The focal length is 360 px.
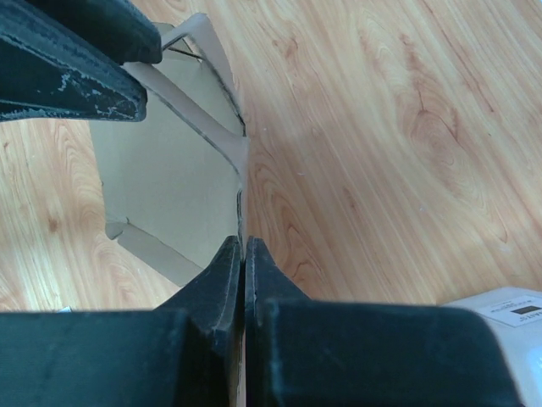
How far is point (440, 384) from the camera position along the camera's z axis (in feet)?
0.10

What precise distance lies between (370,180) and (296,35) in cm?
18.4

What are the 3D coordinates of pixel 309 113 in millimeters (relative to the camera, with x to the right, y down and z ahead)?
(41, -99, 401)

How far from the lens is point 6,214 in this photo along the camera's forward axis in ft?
1.41

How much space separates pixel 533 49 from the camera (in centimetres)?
38.2

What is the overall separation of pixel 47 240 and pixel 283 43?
36.5 centimetres

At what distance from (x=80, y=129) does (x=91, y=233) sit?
0.13 metres

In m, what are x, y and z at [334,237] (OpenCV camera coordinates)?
(0.065, 0.035, 0.382)

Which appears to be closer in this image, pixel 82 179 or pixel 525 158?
pixel 525 158

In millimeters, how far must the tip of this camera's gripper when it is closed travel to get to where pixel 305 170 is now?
257

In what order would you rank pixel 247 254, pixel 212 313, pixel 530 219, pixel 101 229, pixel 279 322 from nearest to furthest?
pixel 279 322 → pixel 212 313 → pixel 247 254 → pixel 530 219 → pixel 101 229

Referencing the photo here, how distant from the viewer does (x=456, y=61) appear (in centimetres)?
38.9

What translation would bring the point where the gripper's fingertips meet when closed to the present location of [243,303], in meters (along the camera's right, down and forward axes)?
(0.011, 0.007, -0.059)

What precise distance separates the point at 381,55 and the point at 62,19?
14.79 inches

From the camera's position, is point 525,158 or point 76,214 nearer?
point 525,158

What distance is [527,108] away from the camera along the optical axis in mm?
376

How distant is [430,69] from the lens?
15.40 inches

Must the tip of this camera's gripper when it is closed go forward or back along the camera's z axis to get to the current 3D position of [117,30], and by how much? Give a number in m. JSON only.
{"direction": "back", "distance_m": 0.059}

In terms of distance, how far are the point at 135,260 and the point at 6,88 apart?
13.69 inches

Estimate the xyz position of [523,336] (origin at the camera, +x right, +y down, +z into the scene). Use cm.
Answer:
(14.9, 7.9, 22.6)

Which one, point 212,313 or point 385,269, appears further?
point 385,269

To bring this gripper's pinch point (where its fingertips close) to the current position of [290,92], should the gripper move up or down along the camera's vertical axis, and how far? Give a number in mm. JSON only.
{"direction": "up", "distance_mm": 140}

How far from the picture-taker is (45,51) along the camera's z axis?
71mm

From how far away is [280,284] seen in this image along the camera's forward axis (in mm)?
94

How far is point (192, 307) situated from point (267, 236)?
0.31 meters

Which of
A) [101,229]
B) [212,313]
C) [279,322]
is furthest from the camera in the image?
[101,229]

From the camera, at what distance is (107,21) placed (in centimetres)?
8.6
